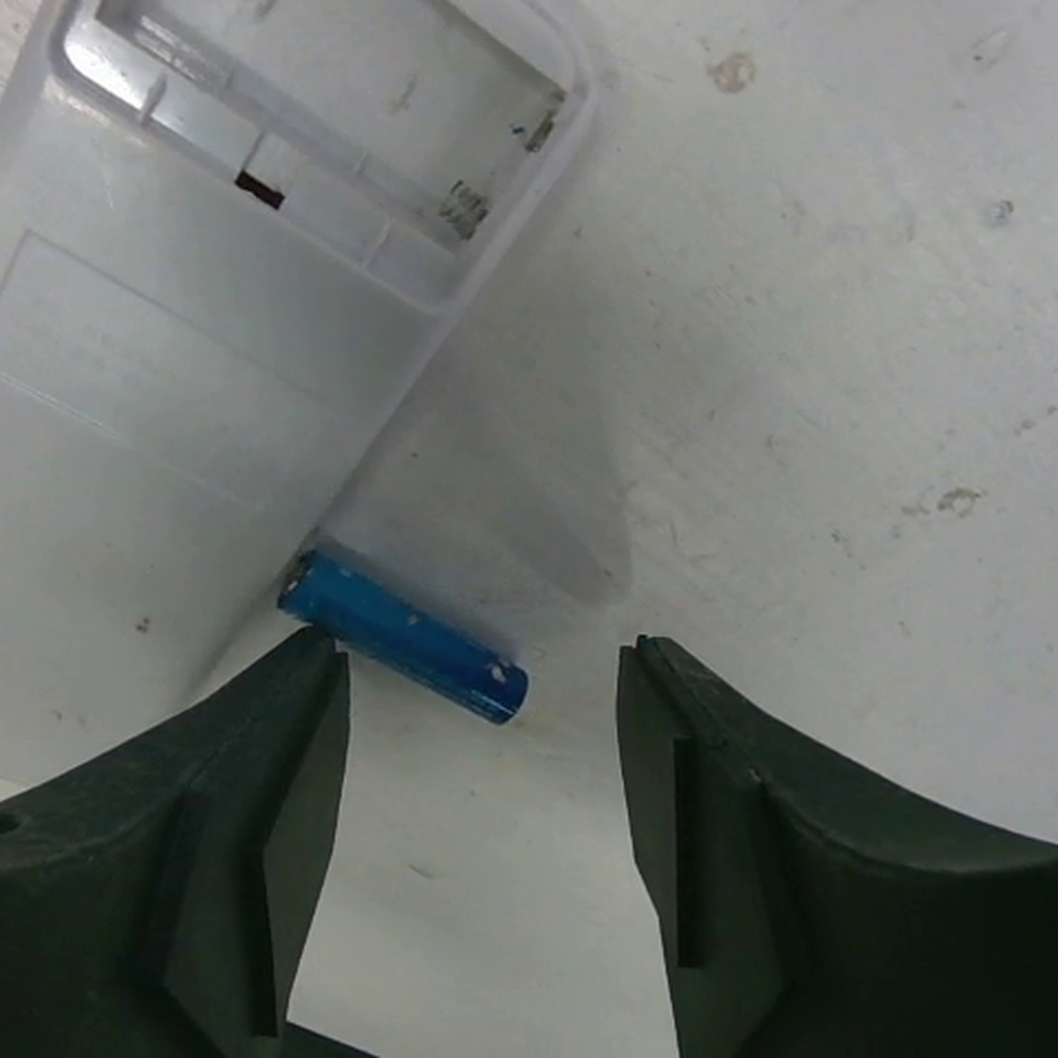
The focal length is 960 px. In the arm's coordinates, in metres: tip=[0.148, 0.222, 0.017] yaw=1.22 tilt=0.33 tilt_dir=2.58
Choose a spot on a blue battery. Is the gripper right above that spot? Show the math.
Blue battery: at (406, 640)
Spot straight below the gripper: (477, 610)
Gap right in the image ≈ -0.011 m
Gap up in the image ≈ 0.002 m
Image right, in the arm's axes = (cos(yaw), sin(yaw)) = (cos(1.22), sin(1.22)) = (0.344, 0.939)
Image up, in the arm's axes = (-sin(yaw), cos(yaw)) = (-0.939, 0.344)
Move = gap right × image right + gap up × image up = -0.011 × (0.344, 0.939) + 0.002 × (-0.939, 0.344) = (-0.006, -0.010) m
Target = tip + move = (0.148, 0.222) + (-0.006, -0.010) = (0.142, 0.212) m
Distance to move = √((-0.006)² + (-0.010)²) = 0.012 m
Lined up (within 0.02 m)? 0.012 < 0.02, so yes
